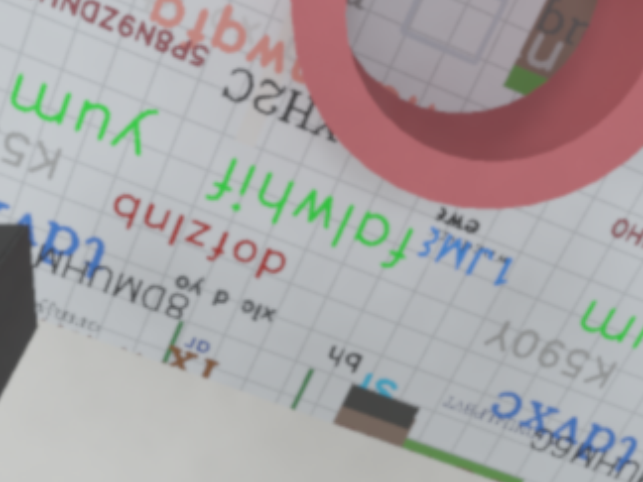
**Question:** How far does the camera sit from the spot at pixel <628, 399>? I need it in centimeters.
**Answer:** Approximately 32.5 cm.

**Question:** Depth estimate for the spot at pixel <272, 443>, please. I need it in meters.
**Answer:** Approximately 0.328 m.

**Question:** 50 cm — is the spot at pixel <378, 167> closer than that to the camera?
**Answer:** Yep.

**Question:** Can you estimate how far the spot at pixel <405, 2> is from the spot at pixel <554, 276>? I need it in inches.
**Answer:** Approximately 3.9 in.

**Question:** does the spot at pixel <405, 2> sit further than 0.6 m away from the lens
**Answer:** Nope.

